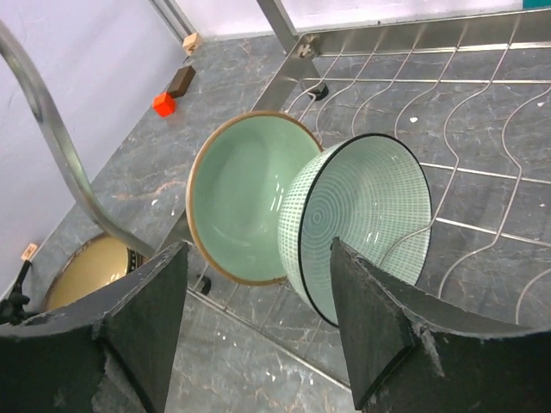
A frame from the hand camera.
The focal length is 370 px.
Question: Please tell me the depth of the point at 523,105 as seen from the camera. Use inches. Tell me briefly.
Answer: The point at 523,105 sits 12 inches from the camera.

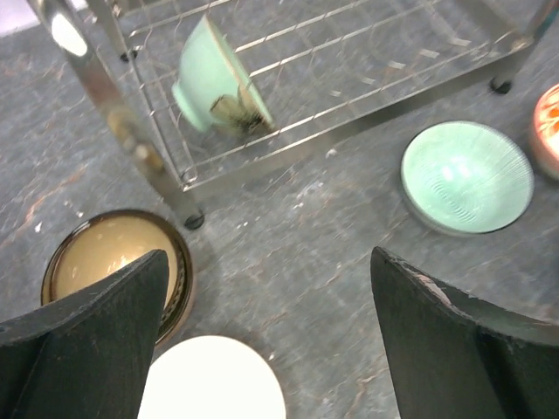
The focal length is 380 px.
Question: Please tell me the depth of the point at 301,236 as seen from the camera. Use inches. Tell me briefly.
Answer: The point at 301,236 sits 15 inches from the camera.

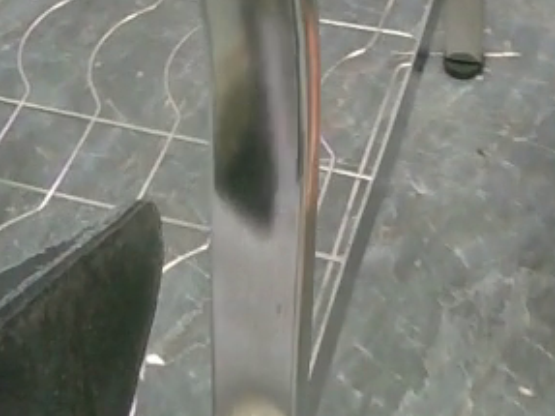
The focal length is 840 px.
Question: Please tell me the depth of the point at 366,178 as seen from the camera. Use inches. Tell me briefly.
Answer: The point at 366,178 sits 16 inches from the camera.

